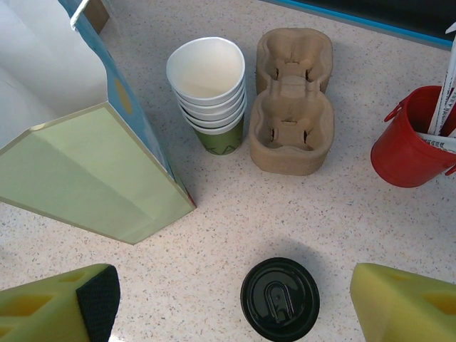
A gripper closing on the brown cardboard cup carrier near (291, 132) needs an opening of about 102 millimeters.
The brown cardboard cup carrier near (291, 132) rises 102 millimeters from the counter.
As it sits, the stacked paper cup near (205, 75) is 170 millimeters tall.
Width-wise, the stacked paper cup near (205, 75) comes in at 80 millimeters.
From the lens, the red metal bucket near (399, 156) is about 360 millimeters away.
